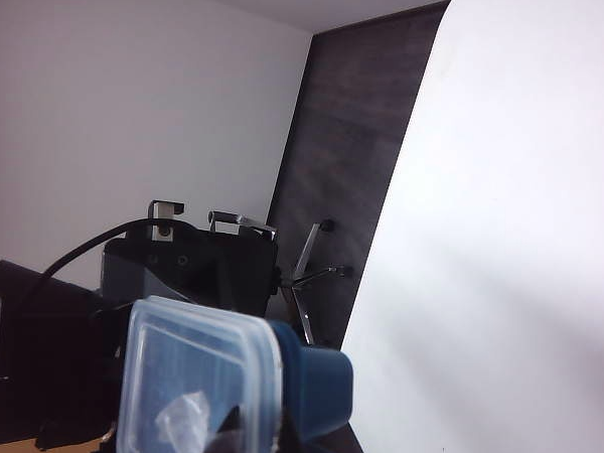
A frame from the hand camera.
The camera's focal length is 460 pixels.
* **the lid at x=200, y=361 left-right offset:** Left: 0.020 m.
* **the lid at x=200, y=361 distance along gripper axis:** 0.030 m.
